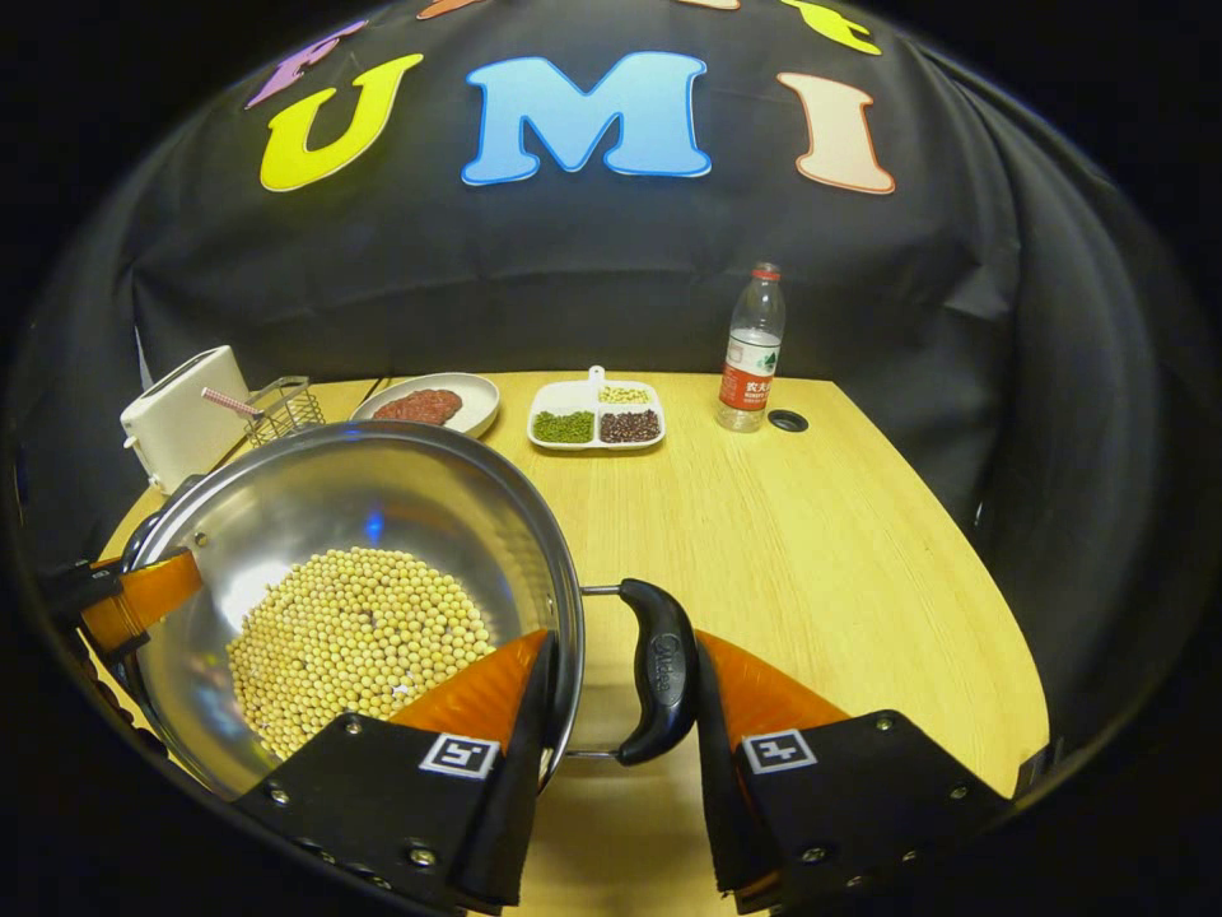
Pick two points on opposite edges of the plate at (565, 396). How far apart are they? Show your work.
Physical size ≈ 16.5 cm
Edge pixels: (530, 408), (661, 408)
Apparent size = 661 - 530 = 131 px
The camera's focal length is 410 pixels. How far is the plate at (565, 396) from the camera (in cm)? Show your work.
Depth = focal length · physical size / apparent size = 410 · 16.5 / 131 = 51.6 cm
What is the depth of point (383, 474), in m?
0.219
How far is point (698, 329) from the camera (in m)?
0.578
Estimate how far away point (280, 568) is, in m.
0.199
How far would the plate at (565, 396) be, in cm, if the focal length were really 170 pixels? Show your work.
Depth = focal length · physical size / apparent size = 170 · 16.5 / 131 = 21.4 cm
